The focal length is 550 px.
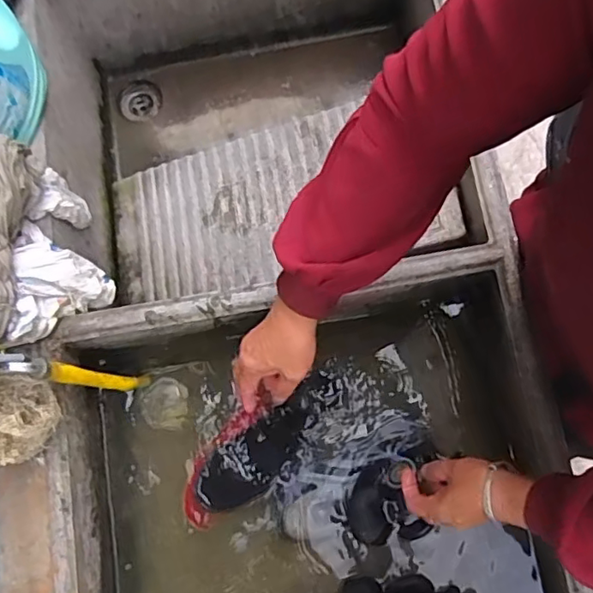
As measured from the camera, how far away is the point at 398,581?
0.561 metres

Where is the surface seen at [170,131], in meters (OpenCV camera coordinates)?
(-0.184, -0.239, 0.879)

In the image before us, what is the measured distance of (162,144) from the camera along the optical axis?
0.877 meters

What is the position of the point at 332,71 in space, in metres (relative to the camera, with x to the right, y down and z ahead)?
(0.061, -0.330, 0.874)

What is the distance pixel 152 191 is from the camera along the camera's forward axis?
813 mm

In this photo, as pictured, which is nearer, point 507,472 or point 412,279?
point 507,472

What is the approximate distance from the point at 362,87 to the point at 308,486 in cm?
60.4

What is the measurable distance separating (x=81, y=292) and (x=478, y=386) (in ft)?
1.528

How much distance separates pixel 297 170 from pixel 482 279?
280mm

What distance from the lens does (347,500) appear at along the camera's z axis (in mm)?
603

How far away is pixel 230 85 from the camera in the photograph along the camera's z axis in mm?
889

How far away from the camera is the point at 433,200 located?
1.515 feet

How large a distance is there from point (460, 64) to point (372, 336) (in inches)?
14.57

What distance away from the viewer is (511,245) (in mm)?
590

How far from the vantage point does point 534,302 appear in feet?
1.766

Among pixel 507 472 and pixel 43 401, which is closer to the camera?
pixel 507 472

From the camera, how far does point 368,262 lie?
0.468 metres

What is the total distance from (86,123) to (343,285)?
0.514 metres

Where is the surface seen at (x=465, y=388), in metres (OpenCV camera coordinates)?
(0.202, 0.112, 0.629)

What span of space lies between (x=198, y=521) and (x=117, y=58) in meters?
0.680
